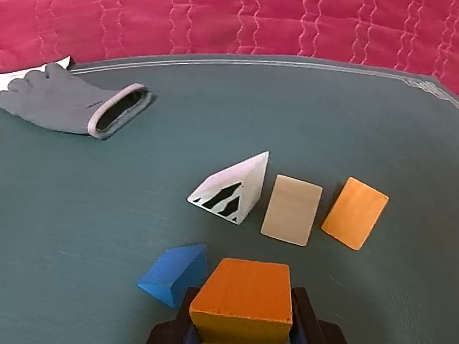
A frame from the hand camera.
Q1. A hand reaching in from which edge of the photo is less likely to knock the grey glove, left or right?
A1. Right

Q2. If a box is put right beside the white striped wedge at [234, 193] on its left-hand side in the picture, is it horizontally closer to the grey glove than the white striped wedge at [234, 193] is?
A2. Yes

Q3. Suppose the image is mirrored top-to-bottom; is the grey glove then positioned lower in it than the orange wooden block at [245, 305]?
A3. Yes

